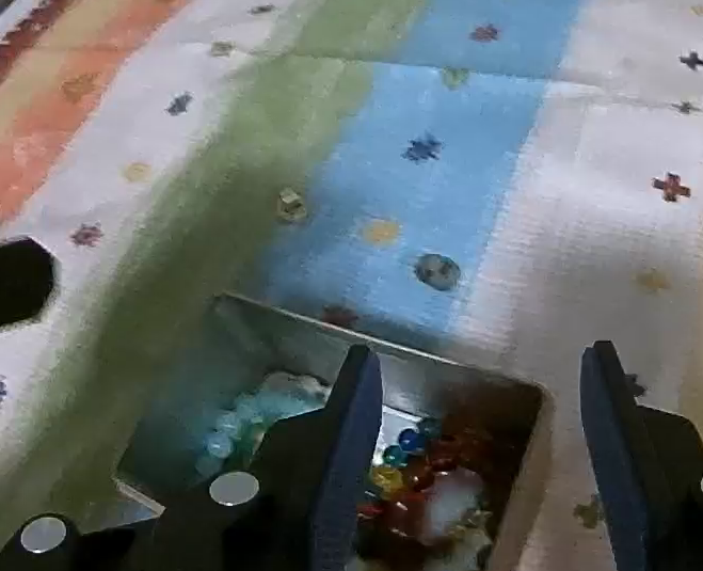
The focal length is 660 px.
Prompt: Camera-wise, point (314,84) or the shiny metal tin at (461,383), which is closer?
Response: shiny metal tin at (461,383)

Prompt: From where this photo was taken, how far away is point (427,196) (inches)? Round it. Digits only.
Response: 14

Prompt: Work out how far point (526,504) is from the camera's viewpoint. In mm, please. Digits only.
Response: 247

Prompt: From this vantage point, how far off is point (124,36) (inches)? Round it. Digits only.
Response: 21

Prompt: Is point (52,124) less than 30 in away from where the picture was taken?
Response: yes

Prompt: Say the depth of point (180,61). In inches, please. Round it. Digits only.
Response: 19

